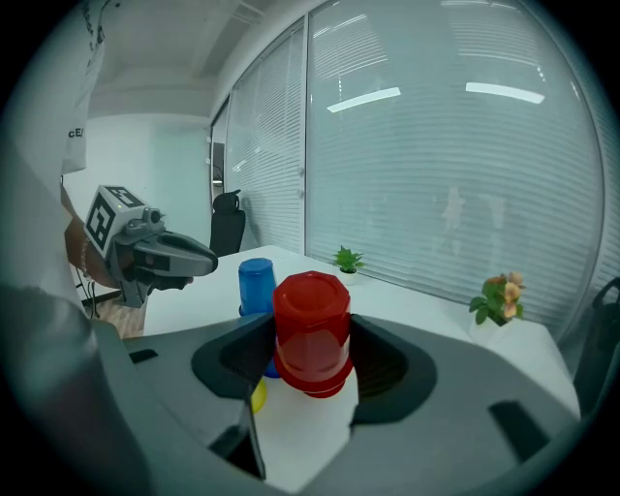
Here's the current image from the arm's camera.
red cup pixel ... [310, 295]
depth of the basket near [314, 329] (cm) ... not visible
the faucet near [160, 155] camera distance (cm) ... not in view
